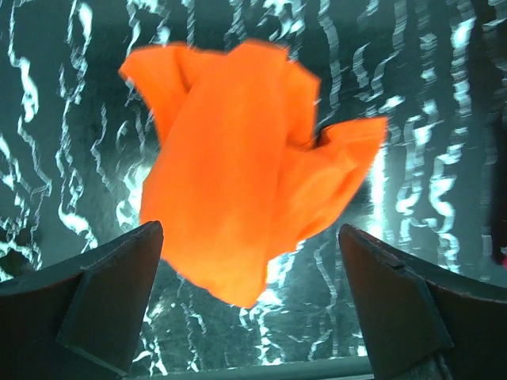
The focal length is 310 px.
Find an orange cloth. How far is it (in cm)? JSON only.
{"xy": [242, 185], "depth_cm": 21.8}
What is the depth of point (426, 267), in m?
0.092
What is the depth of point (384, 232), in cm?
34.0
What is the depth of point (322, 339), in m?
0.351
